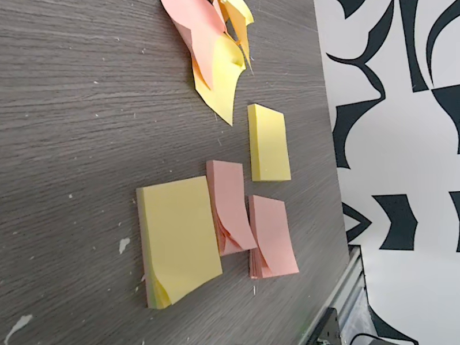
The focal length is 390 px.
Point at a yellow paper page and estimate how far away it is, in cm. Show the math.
Location: (264, 120)
Edge pixels: (266, 108), (271, 180)
Span in the image = sqrt((271 - 266)^2 + (180 - 108)^2) = 72 px
Actual span: about 7.6 cm
Distance from the camera = focal length * actual span / span in the image = 390 * 7.6 / 72 = 41.2 cm
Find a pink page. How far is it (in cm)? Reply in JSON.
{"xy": [222, 173], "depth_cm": 34.5}
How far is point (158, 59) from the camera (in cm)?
29.3
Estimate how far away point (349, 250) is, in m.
0.753
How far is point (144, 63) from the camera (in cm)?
28.0
